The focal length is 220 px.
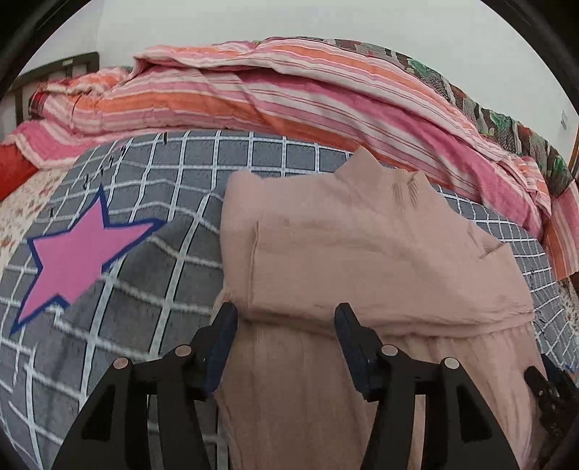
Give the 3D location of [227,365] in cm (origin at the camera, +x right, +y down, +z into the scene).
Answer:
(-3.0, 5.8, 10.0)

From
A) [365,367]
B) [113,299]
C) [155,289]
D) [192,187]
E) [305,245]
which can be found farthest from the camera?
[192,187]

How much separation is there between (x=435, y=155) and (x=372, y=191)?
178 millimetres

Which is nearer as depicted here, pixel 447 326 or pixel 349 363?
pixel 349 363

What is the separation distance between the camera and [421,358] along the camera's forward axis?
113 mm

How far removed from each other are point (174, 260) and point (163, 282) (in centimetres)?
1.9

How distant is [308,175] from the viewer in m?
0.253

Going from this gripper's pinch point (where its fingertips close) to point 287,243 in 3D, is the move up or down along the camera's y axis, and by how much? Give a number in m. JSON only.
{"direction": "up", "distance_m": 0.040}

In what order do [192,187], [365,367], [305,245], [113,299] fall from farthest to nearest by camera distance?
[192,187] → [305,245] → [113,299] → [365,367]

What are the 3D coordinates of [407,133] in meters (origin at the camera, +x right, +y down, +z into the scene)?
(0.193, -0.189, 0.281)

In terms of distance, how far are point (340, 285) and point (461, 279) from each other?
14.4cm

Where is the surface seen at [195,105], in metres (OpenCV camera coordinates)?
(-0.148, -0.238, 0.283)

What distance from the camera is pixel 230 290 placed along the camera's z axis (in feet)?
0.424

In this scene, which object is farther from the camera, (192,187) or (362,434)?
(192,187)

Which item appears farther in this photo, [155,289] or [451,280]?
[451,280]

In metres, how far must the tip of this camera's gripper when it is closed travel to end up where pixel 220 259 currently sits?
0.063

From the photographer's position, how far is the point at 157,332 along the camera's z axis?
10.7 centimetres

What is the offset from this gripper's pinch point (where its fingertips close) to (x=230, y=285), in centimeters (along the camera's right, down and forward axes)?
(-3.4, -1.4, 0.1)

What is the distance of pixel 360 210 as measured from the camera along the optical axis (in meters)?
0.228

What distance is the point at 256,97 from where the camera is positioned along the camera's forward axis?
27.6cm

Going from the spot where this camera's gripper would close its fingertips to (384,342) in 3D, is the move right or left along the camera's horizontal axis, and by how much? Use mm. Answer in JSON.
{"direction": "right", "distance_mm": 61}

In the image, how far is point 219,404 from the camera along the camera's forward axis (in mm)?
87

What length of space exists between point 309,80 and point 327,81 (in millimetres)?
28

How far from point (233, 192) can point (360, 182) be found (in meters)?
0.151

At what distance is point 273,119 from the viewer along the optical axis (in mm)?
292

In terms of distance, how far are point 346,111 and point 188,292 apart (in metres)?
0.316

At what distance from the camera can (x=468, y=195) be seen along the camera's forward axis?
1.026 feet
